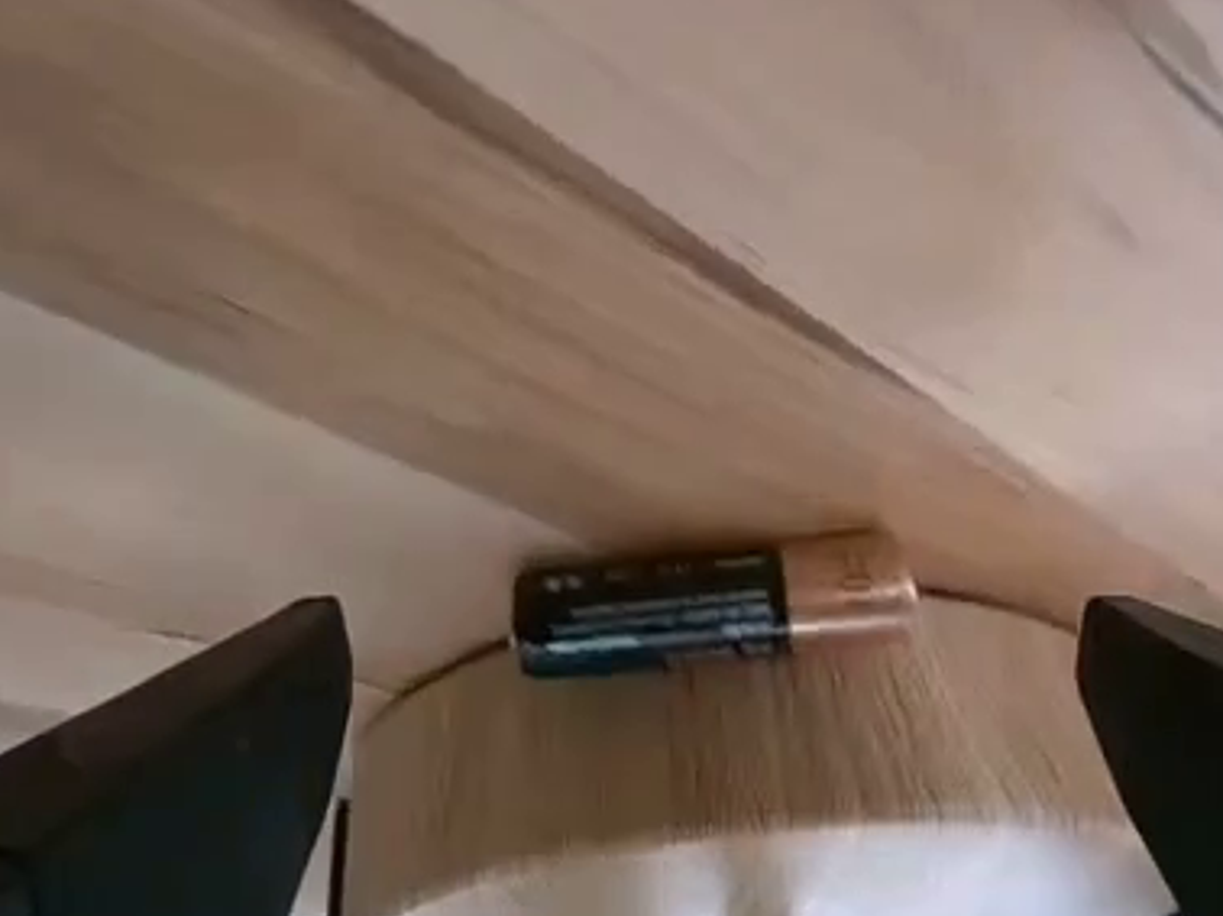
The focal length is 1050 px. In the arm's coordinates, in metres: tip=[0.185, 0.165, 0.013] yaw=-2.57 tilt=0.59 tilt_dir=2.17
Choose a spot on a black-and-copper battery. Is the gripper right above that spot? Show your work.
Black-and-copper battery: at (736, 603)
Spot straight below the gripper: (721, 457)
Error right in the picture ≈ 0.003 m
Error up in the picture ≈ -0.020 m
Picture right, in the arm's axes = (cos(yaw), sin(yaw)) = (cos(-2.57), sin(-2.57)) = (-0.841, -0.541)
Picture up, in the arm's axes = (-sin(yaw), cos(yaw)) = (0.541, -0.841)
Move = error right × picture right + error up × picture up = 0.003 × (-0.841, -0.541) + (-0.020) × (0.541, -0.841) = (-0.013, 0.015) m
Goal = tip + move = (0.185, 0.165) + (-0.013, 0.015) = (0.172, 0.180) m
Length of the move = √((-0.013)² + 0.015²) = 0.01985 m
Lined up (within 0.02 m)? 0.01985 < 0.02, so yes
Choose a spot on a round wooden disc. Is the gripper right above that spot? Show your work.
Round wooden disc: at (846, 801)
Spot straight below the gripper: (721, 457)
Error right in the picture ≈ 0.017 m
Error up in the picture ≈ -0.035 m
Picture right, in the arm's axes = (cos(yaw), sin(yaw)) = (cos(-2.57), sin(-2.57)) = (-0.841, -0.541)
Picture up, in the arm's axes = (-sin(yaw), cos(yaw)) = (0.541, -0.841)
Move = error right × picture right + error up × picture up = 0.017 × (-0.841, -0.541) + (-0.035) × (0.541, -0.841) = (-0.033, 0.020) m
Goal = tip + move = (0.185, 0.165) + (-0.033, 0.020) = (0.152, 0.185) m
Length of the move = √((-0.033)² + 0.020²) = 0.039 m
Lined up (within 0.02 m)? 0.039 ≥ 0.02, so no
